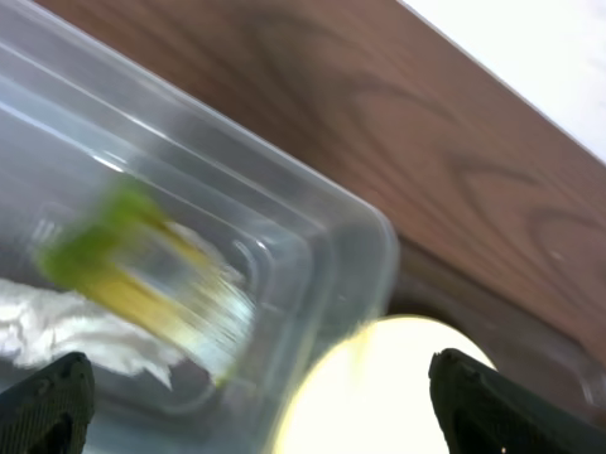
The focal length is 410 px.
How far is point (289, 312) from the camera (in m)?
0.255
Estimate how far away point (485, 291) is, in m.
0.312
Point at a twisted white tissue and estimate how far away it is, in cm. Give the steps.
Location: (13, 320)
Edges: (27, 368), (47, 291)
Size in the image = √((47 − 27)² + (368 − 291)²) = 80 px
True size ≈ 3.4 cm
Distance from the camera = focal length × true size ÷ size in the image = 410 × 3.4 ÷ 80 = 17.4 cm
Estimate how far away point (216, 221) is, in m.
0.248
